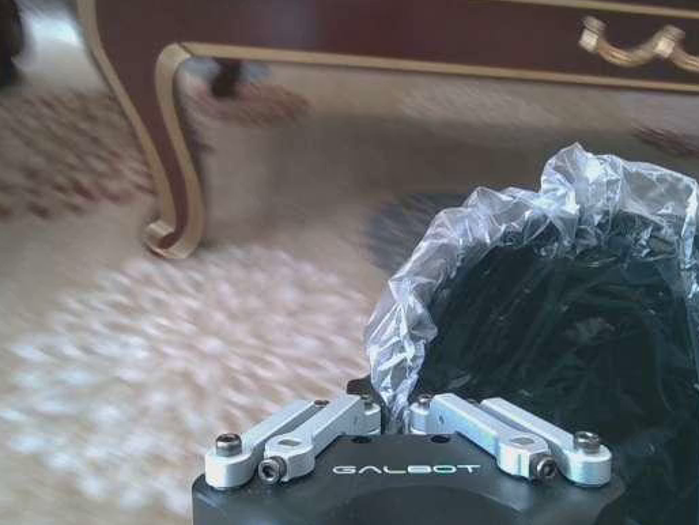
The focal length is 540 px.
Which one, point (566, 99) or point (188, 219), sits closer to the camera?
point (188, 219)

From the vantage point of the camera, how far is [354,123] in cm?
135.0

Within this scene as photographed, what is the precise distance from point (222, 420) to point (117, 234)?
42.1 centimetres

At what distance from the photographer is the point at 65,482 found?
531mm

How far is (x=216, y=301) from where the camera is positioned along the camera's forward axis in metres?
0.766

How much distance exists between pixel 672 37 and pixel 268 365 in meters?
0.678

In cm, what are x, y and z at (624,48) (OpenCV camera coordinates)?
(36.5, -28.4, 69.8)

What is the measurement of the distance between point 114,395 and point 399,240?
1.681 feet

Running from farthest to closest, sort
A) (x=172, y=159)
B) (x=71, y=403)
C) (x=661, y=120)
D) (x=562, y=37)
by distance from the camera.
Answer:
1. (x=661, y=120)
2. (x=172, y=159)
3. (x=562, y=37)
4. (x=71, y=403)

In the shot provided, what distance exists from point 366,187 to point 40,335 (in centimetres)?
63.2

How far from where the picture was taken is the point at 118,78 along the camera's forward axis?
2.194 ft

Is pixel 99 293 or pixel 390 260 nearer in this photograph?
pixel 99 293

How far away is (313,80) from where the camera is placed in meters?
1.582

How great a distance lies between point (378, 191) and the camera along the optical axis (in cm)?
107.5

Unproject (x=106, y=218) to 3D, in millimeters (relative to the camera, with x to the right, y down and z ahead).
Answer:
(-407, -74, 906)

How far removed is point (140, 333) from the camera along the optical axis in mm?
702

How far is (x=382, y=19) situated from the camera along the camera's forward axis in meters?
0.651
